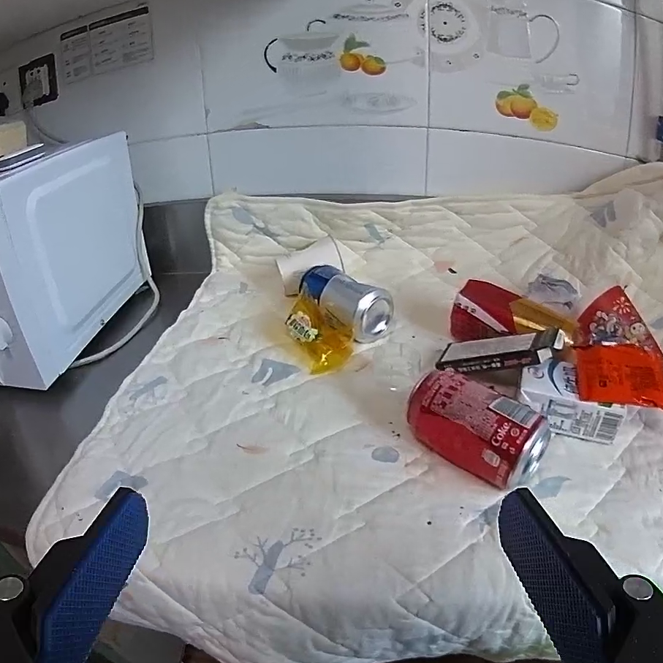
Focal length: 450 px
(1) Hauling the red Coke can near (476, 427) over to the paper cup, which side of the red Coke can near (476, 427) is the leading side, left or right?
Solution: left
(2) Would the paper cup have a smaller row number than the red Coke can near (476, 427) in an image array where row 0 is the top?
Solution: yes
(3) Sweeping a sheet leftward across the whole view, which ends up covered first: the paper cup or the red Coke can near (476, 427)?
Solution: the red Coke can
(4) Adding atmospheric haze in post, where far objects fade toward gray, which of the red Coke can near (476, 427) or the blue-and-silver can near (350, 302) would fade more toward gray?
Solution: the blue-and-silver can
